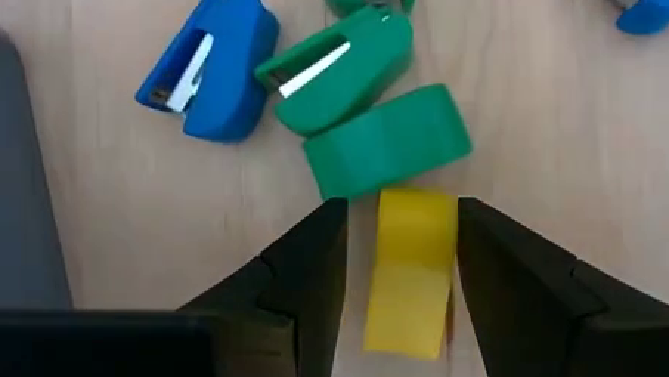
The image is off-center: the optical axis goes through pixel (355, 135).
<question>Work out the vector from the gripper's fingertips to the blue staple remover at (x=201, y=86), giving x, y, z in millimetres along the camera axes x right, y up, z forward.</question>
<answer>(-48, 31, 8)</answer>
